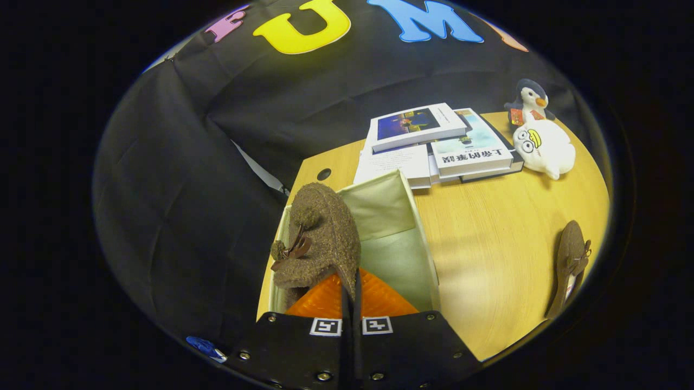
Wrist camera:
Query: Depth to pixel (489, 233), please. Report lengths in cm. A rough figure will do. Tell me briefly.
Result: In this image, the depth of pixel (489, 233) is roughly 25 centimeters.
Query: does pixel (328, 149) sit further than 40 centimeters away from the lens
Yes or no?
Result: Yes
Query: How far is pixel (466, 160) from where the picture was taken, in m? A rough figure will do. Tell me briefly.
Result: Measured from the camera, pixel (466, 160) is 0.28 meters away.
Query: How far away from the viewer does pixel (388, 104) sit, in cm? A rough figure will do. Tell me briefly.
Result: The camera sees pixel (388, 104) at a depth of 56 centimeters.
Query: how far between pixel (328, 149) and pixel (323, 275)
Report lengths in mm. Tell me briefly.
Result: Pixel (323, 275) lies at a distance from pixel (328, 149) of about 742 millimeters.
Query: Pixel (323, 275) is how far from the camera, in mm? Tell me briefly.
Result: Pixel (323, 275) appears at a camera distance of 122 millimeters.
